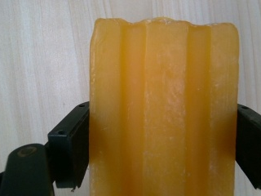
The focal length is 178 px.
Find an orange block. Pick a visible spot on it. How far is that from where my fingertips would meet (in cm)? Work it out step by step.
Where the fingertips would meet: pixel (156, 108), depth ≈ 11.2 cm
Orange block: pixel (164, 110), depth ≈ 7.4 cm
Forward = object depth − fingertip depth = 7.4 − 11.2 = -3.8 cm
Right of the fingertips ≈ 0.0 cm
Down from the fingertips ≈ -0.1 cm
Straight-line distance = √(forward² + right² + down²) = √((-3.8)² + 0.0² + (-0.1)²) = 3.8 cm
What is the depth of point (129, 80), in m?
0.07
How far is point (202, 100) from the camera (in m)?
0.07
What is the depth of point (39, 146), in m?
0.07
